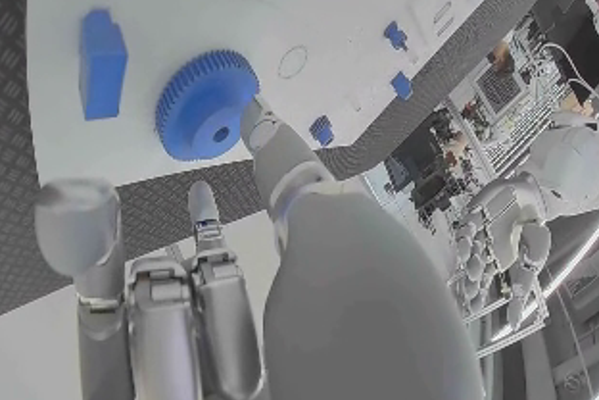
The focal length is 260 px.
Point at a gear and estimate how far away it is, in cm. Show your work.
Location: (208, 104)
Endpoints: (182, 159), (225, 51)
Apparent size = √((225 − 182)² + (159 − 51)²) = 116 px
Physical size ≈ 5.4 cm
Distance = focal length × physical size / apparent size = 260 × 5.4 / 116 = 12.1 cm
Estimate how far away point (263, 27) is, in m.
0.121
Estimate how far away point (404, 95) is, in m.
0.274
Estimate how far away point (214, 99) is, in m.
0.119
